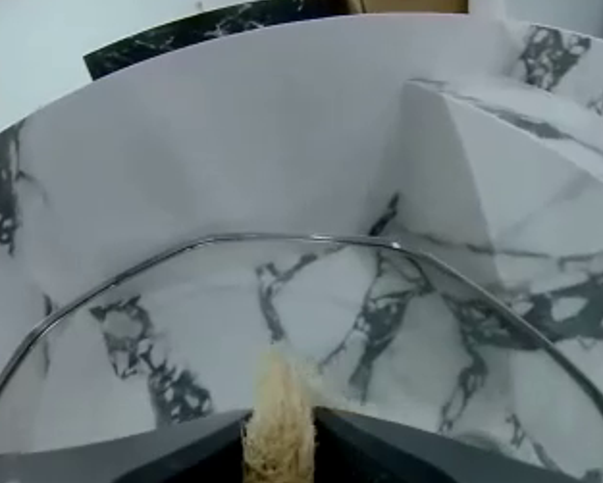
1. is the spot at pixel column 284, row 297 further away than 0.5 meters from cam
no
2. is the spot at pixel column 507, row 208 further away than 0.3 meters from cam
no
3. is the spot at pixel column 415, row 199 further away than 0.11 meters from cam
yes
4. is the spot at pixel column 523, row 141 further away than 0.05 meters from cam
yes
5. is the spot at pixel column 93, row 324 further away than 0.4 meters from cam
no
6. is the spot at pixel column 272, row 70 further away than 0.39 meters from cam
no
